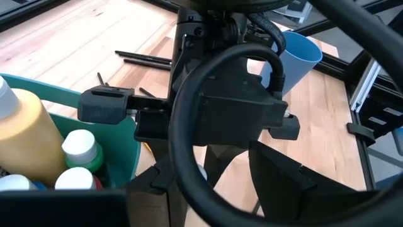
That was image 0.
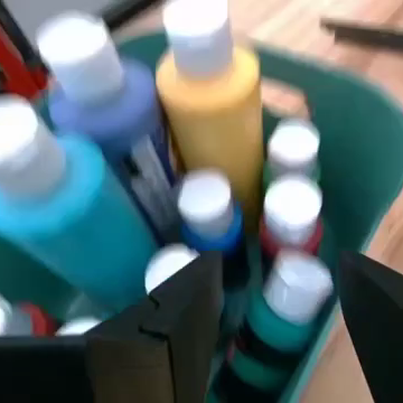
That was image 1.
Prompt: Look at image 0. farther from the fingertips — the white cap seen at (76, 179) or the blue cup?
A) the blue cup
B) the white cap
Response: A

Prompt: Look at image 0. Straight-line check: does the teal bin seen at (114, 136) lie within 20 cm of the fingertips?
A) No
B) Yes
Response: B

